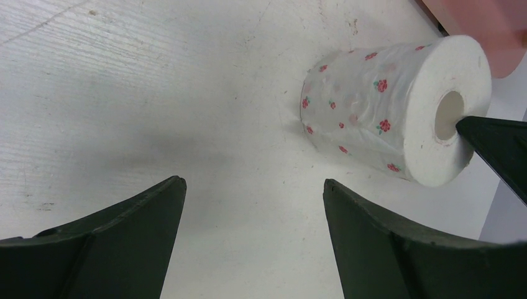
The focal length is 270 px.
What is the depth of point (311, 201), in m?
0.31
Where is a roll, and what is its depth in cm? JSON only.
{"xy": [386, 99], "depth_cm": 18.0}
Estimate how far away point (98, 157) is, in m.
0.19
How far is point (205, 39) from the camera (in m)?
0.21
